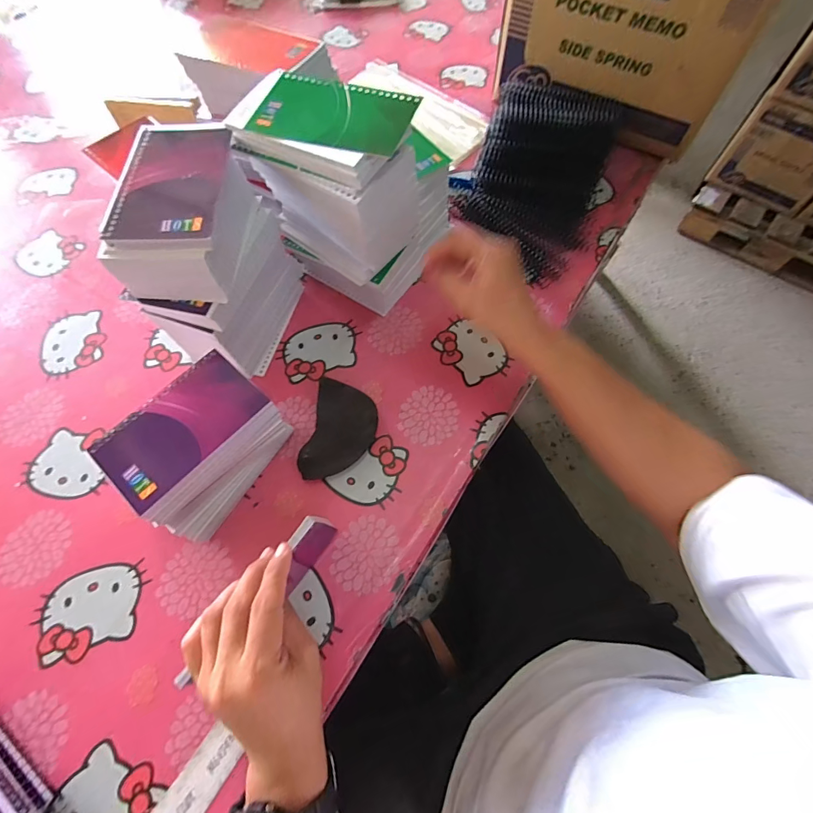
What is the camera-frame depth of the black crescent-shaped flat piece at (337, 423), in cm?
40.0
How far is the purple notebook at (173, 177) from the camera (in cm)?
32.2
